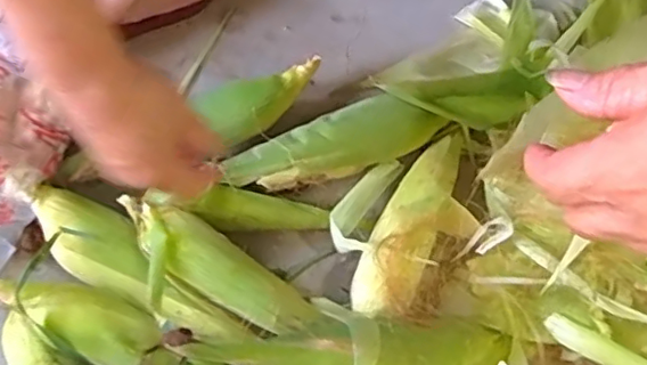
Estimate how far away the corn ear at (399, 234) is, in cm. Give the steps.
Edges: (454, 133), (374, 314)
Real size ≈ 17.4 cm
Size in the image = √((454 - 374)² + (314 - 133)²) = 198 px
Focal length ≈ 660 px
Depth = focal length × real size / size in the image = 660 × 17.4 / 198 = 58.0 cm
